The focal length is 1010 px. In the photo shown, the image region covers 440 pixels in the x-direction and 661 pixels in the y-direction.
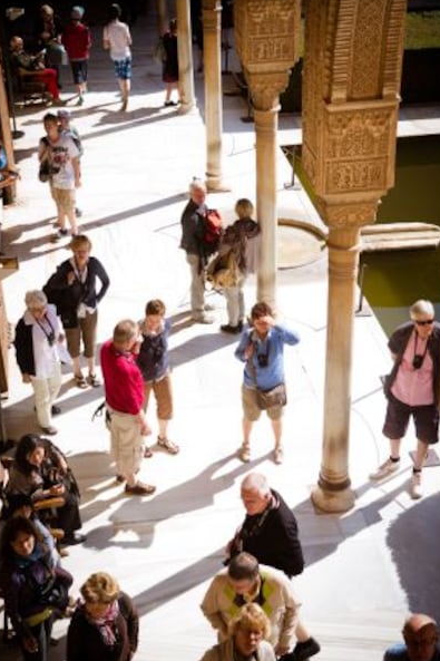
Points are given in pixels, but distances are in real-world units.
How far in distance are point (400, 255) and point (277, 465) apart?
4.95 metres

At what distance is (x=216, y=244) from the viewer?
8328 millimetres

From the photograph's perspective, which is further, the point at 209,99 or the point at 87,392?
the point at 209,99

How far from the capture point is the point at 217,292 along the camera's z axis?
9.38 metres

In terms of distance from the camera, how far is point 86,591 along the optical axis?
435cm

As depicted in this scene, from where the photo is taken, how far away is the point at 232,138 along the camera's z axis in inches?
539

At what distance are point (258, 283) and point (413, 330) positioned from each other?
269cm

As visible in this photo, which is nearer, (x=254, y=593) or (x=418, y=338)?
(x=254, y=593)

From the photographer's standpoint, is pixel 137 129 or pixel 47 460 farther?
pixel 137 129

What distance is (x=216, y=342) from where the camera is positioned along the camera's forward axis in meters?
8.49

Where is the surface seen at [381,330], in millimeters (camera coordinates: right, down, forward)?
(1374, 0, 8570)

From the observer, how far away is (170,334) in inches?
341

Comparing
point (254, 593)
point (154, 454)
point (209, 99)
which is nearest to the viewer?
point (254, 593)

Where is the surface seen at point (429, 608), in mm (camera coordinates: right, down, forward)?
(1181, 1564, 5679)

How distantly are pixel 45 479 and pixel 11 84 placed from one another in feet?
31.8

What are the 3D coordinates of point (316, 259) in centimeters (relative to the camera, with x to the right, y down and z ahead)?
(96, -71, 1001)

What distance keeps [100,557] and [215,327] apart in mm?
3032

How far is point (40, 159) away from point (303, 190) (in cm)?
354

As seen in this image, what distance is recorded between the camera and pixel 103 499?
6.66 m

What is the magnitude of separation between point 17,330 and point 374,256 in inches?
213

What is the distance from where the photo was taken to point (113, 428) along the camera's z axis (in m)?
6.45

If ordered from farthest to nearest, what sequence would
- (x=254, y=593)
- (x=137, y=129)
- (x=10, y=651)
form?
(x=137, y=129)
(x=10, y=651)
(x=254, y=593)

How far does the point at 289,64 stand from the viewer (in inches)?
302
